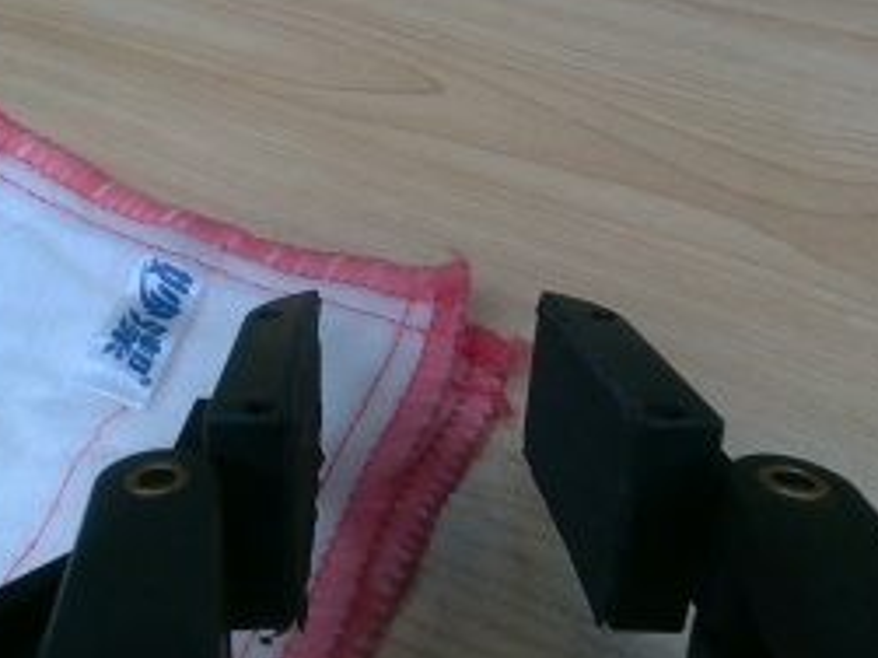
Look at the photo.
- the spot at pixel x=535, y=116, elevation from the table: 0.0cm
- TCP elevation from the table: 1.9cm
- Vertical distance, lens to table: 12.0cm
